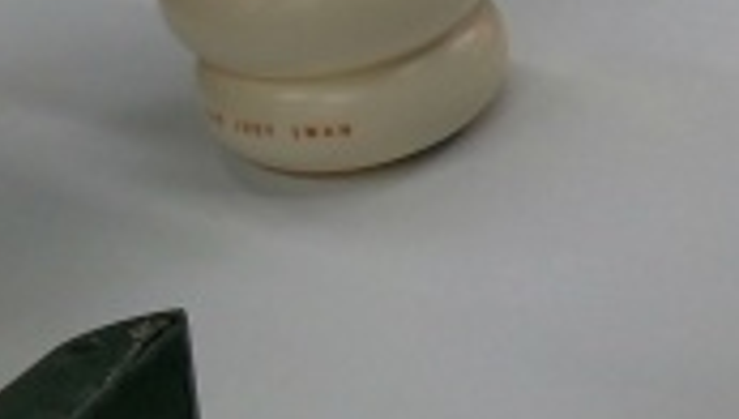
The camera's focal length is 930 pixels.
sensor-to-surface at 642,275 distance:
0.229 meters
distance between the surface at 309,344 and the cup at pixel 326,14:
0.089 meters
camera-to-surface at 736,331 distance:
0.206 meters
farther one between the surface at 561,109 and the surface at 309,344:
The surface at 561,109
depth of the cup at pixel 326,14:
0.259 meters
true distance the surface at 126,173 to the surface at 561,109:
0.143 meters
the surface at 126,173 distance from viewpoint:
0.321 meters
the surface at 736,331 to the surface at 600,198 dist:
0.064 meters
